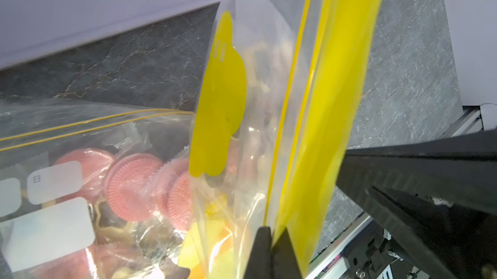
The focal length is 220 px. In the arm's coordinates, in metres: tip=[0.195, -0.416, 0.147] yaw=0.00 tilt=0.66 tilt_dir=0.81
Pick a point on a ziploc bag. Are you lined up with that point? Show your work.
Ziploc bag: pixel (67, 175)
Where the gripper would land, going straight down: (202, 170)
Offset right in the picture ≈ -0.094 m
Offset up in the picture ≈ 0.012 m, after correcting for the viewing angle (in raw pixels, the point is below the landing spot)
Picture right, in the arm's axes = (cos(yaw), sin(yaw)) = (cos(0.00), sin(0.00)) = (1.000, 0.000)
Picture up, in the arm's axes = (-sin(yaw), cos(yaw)) = (0.000, 1.000)
Move = offset right × picture right + offset up × picture up = -0.094 × (1.000, 0.000) + 0.012 × (0.000, 1.000) = (-0.094, 0.012) m
Goal = tip + move = (0.195, -0.416) + (-0.094, 0.012) = (0.101, -0.404) m
Length of the move = √((-0.094)² + 0.012²) = 0.095 m
Lined up (within 0.02 m)? 0.095 ≥ 0.02, so no
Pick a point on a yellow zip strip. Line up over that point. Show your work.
Yellow zip strip: pixel (120, 122)
Where the gripper would land, going straight down: (202, 170)
Offset right in the picture ≈ -0.064 m
Offset up in the picture ≈ 0.044 m
Picture right, in the arm's axes = (cos(yaw), sin(yaw)) = (cos(0.00), sin(0.00)) = (1.000, 0.000)
Picture up, in the arm's axes = (-sin(yaw), cos(yaw)) = (0.000, 1.000)
Move = offset right × picture right + offset up × picture up = -0.064 × (1.000, 0.000) + 0.044 × (0.000, 1.000) = (-0.064, 0.044) m
Goal = tip + move = (0.195, -0.416) + (-0.064, 0.044) = (0.131, -0.372) m
Length of the move = √((-0.064)² + 0.044²) = 0.078 m
Lined up already (within 0.02 m)? 0.078 ≥ 0.02, so no
